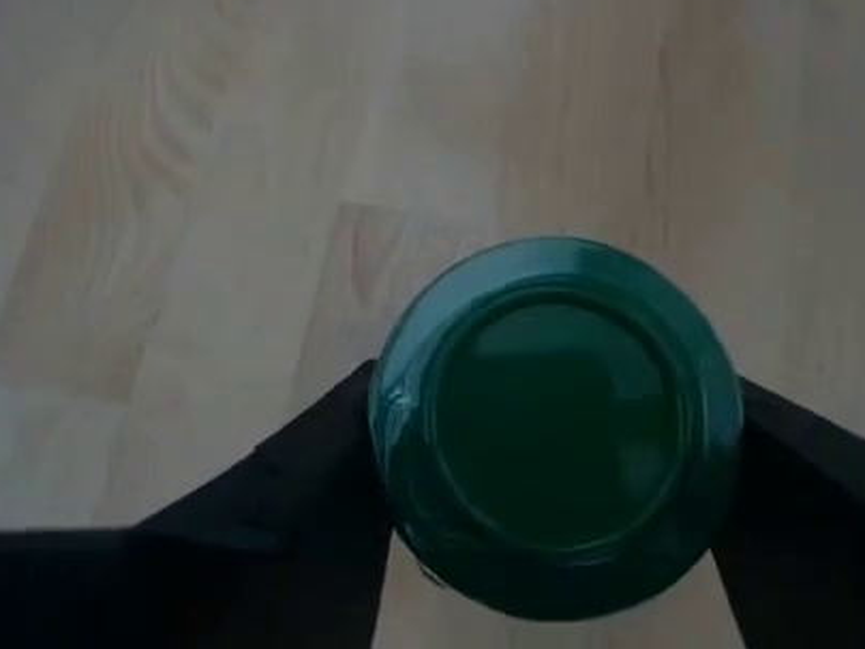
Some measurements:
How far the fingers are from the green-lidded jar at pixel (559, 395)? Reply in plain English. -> Measured from the fingertips, the green-lidded jar at pixel (559, 395) is 2.8 cm away.
